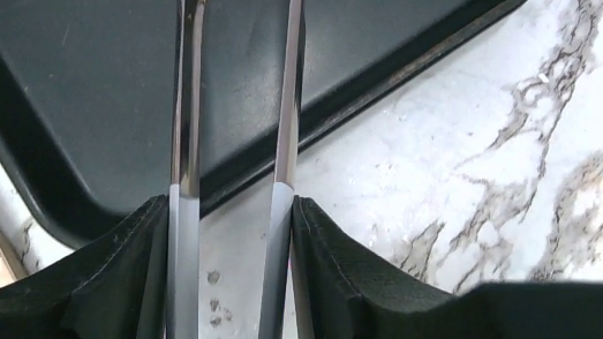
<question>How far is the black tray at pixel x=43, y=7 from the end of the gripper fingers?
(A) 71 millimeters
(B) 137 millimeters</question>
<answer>B</answer>
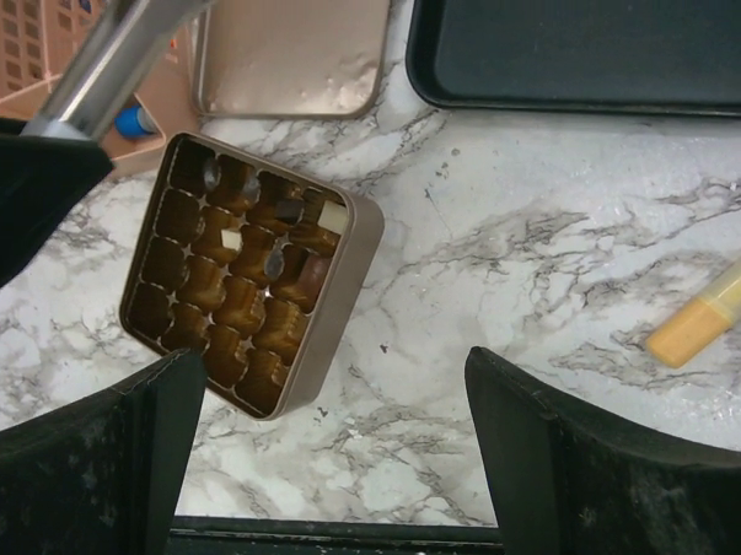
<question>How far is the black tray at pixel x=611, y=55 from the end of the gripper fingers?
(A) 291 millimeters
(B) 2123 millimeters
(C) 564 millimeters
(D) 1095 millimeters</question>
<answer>A</answer>
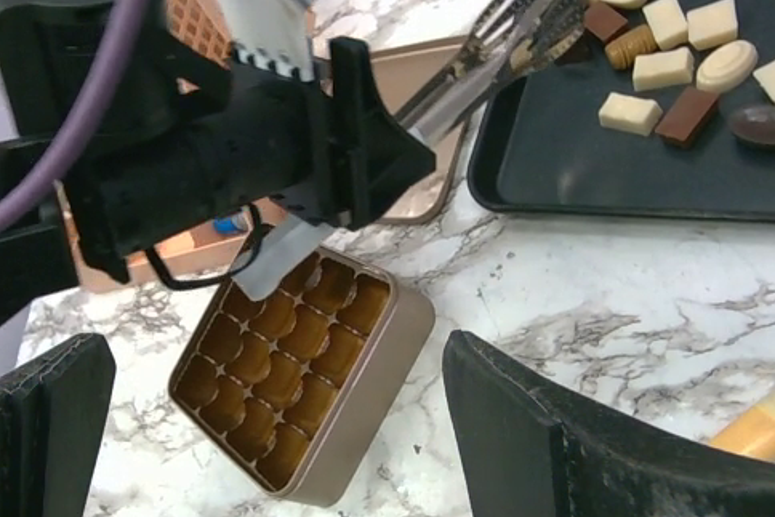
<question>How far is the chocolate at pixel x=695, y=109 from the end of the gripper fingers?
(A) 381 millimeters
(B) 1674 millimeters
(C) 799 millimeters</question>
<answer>A</answer>
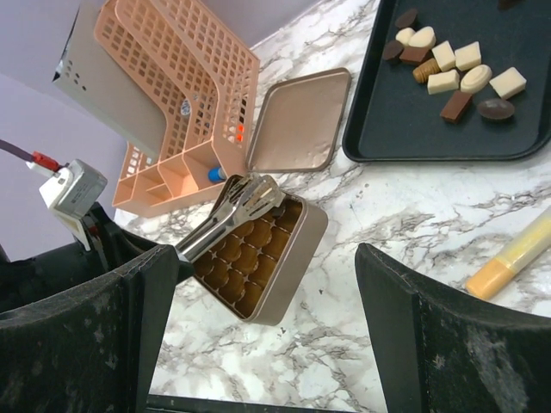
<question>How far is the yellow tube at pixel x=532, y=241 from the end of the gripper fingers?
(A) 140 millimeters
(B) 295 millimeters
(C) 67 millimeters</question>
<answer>B</answer>
